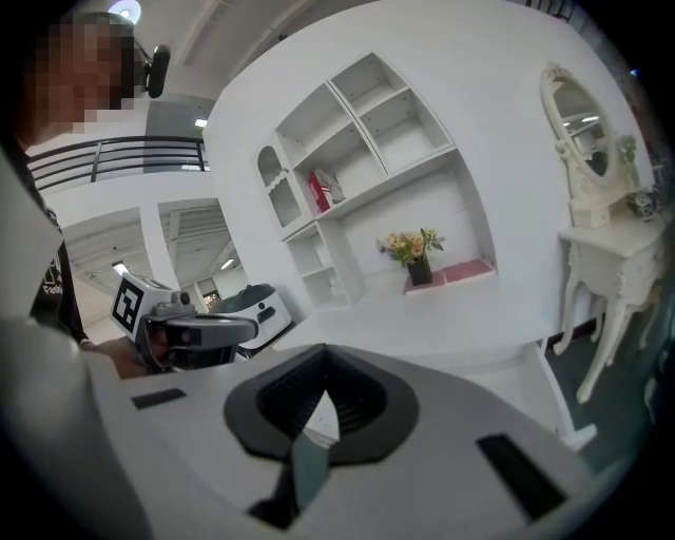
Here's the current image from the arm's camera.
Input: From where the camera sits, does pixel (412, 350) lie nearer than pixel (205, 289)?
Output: Yes
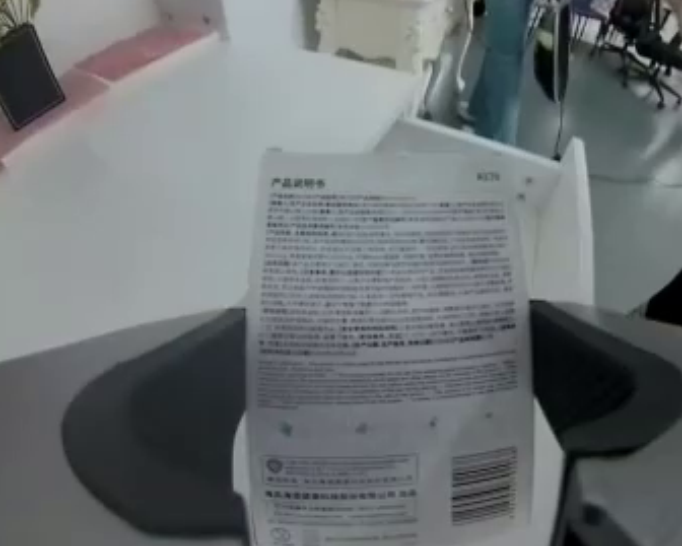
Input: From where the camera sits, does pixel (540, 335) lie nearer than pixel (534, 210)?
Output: Yes
